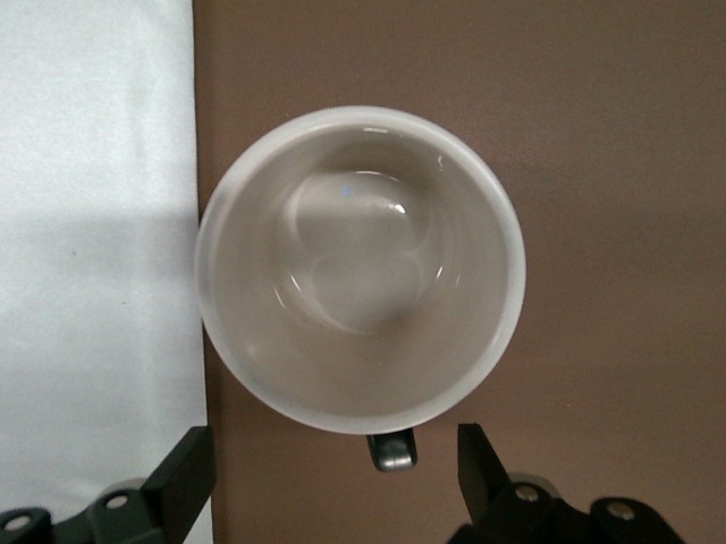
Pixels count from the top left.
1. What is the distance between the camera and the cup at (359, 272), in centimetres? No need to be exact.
Somewhere near 21 centimetres.
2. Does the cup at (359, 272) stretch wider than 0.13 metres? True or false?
false
